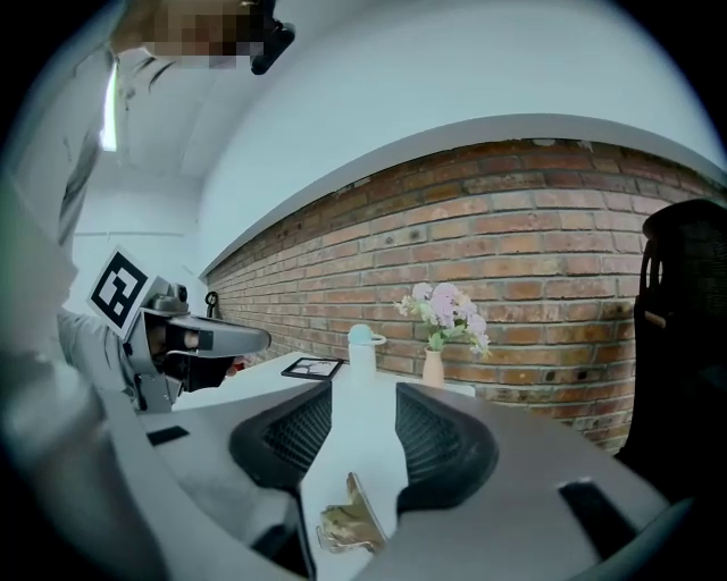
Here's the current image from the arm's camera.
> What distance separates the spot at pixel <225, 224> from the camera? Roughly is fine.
Roughly 101 cm
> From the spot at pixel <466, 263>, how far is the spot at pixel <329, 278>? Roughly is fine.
Roughly 48 cm
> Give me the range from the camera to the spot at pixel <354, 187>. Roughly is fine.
Roughly 57 cm
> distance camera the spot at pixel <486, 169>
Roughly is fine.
Roughly 35 cm
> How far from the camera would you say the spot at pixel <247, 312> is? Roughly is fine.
Roughly 115 cm
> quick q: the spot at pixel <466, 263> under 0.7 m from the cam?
Yes
